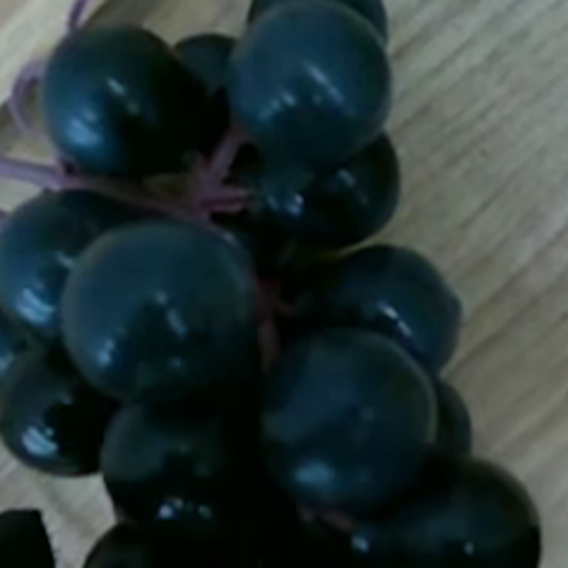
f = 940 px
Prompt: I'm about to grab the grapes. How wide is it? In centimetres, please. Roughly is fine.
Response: 2 centimeters

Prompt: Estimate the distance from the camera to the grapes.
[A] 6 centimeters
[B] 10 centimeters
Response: [B]

